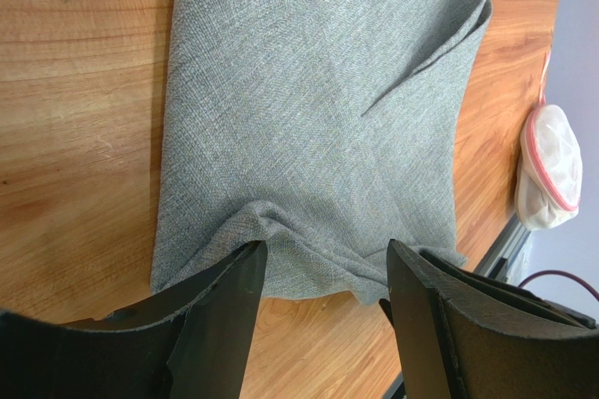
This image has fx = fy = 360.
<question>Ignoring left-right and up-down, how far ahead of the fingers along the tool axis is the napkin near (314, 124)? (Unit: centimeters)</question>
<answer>5.8 cm</answer>
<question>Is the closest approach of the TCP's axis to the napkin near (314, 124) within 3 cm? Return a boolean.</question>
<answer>True</answer>
